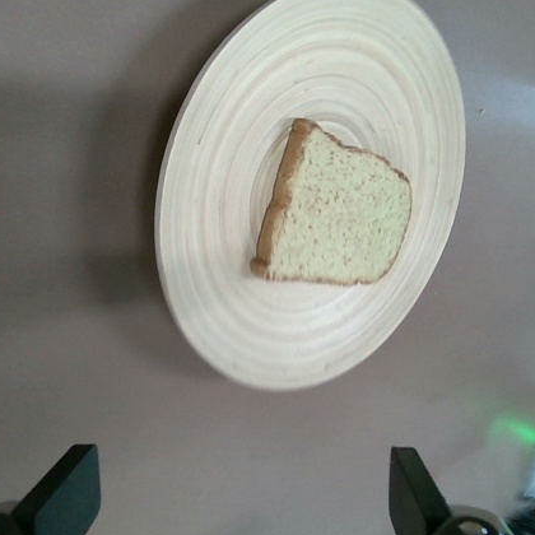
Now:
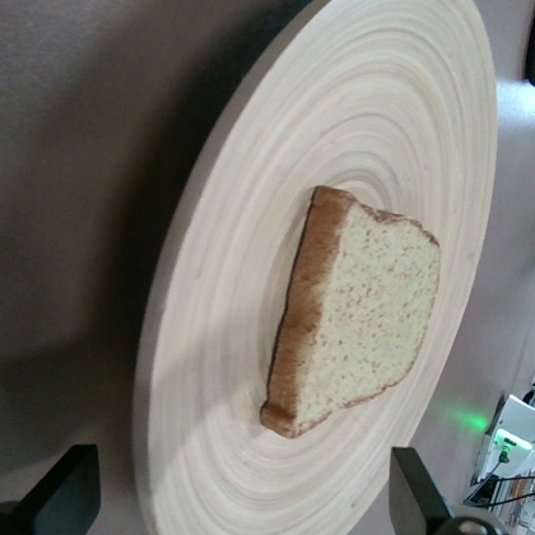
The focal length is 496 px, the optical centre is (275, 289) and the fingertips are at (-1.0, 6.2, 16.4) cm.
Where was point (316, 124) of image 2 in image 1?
[289, 74]
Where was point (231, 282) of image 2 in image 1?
[226, 159]
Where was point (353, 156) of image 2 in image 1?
[327, 103]
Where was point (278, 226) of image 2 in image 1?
[263, 137]
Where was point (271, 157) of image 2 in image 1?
[252, 88]
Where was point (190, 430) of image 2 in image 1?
[193, 237]
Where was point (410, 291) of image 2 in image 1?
[381, 211]
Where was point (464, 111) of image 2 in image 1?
[428, 82]
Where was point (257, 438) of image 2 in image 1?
[246, 280]
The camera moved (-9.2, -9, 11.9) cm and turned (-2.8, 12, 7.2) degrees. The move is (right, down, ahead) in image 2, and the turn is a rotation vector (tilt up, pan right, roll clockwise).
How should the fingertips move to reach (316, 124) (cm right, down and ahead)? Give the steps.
In image 1: (289, 74)
Lens distortion: small
With the camera's turn undone = (289, 74) rotated by (2.8, -12, -7.2) degrees = (153, 46)
Disparity in x = 153 - 316 = -163 px
Pixels from centre = 153 - 275 = -122 px
Depth = (focal length * move right - pixels from centre * move ahead) / disparity = (496 * (-9.2) - (-122) * 11.9) / (-163) = (-4563.2 - (-1451.8)) / (-163) = -3111.4 / (-163) = 19.1 cm
Right of the camera = (x - centre x) * depth / focal length = (316 - 275) * 19.1 / 496 = 1.6 cm
Down from the camera = (y - centre y) * depth / focal length = (124 - 289) * 19.1 / 496 = -6.4 cm
From the fingertips = (right, down, depth) - fingertips = (1.6, -6.4, 19.1) - (-1.0, 6.2, 16.4) = (2.6, -12.6, 2.7) cm
Would closing now pinch that exact spot? no
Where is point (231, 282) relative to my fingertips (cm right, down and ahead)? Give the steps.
In image 1: (226, 159)
Lens distortion: small
With the camera's turn undone = (226, 159) rotated by (2.8, -12, -7.2) degrees = (97, 140)
Disparity in y = 140 - 282 = -142 px
Pixels from centre = 140 - 289 = -149 px
Depth = (focal length * move down - pixels from centre * move ahead) / disparity = (496 * (-9) - (-149) * 11.9) / (-142) = (-4464 - (-1773.1)) / (-142) = -2690.9 / (-142) = 18.9 cm
Right of the camera = (x - centre x) * depth / focal length = (231 - 275) * 18.9 / 496 = -1.7 cm
Down from the camera = (y - centre y) * depth / focal length = (282 - 289) * 18.9 / 496 = -0.3 cm
From the fingertips = (right, down, depth) - fingertips = (-1.7, -0.3, 18.9) - (-1.0, 6.2, 16.4) = (-0.7, -6.5, 2.5) cm
Would closing now pinch that exact spot? no
